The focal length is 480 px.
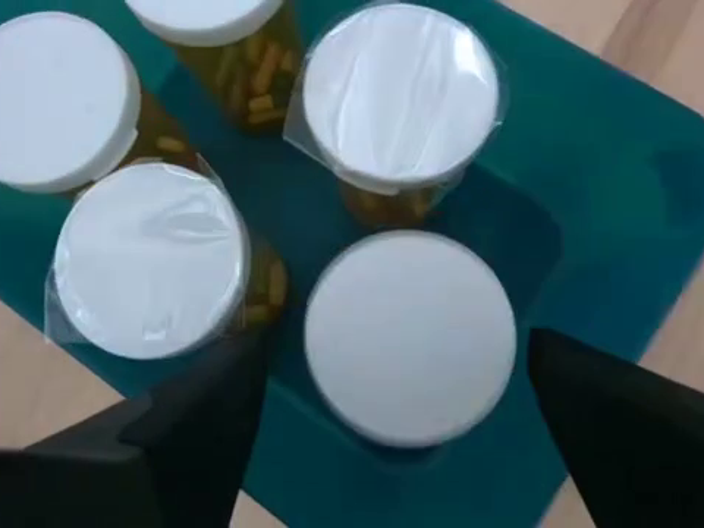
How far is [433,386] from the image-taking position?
0.315 feet

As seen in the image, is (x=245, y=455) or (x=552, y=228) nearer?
(x=245, y=455)

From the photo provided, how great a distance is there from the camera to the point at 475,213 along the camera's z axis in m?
0.174

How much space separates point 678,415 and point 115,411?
0.261 feet

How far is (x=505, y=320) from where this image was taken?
0.319ft

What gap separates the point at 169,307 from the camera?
10.4 centimetres

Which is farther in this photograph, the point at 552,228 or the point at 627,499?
the point at 552,228

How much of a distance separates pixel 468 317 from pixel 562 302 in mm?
85

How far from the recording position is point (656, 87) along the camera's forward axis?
17.9 centimetres

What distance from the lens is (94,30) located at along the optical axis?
11.5 centimetres

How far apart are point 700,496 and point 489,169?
0.430 feet

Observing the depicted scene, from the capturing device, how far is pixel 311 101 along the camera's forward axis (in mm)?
110

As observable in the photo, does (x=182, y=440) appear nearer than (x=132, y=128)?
Yes

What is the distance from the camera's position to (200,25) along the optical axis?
4.53 inches

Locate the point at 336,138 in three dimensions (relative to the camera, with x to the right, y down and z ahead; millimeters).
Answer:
(-3, -29, 109)

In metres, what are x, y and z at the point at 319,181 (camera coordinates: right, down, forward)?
(-0.012, -0.031, 0.178)

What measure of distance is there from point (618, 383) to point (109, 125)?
117mm

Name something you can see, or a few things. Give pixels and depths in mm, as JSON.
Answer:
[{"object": "white-capped bottle", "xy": [409, 336], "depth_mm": 98}]
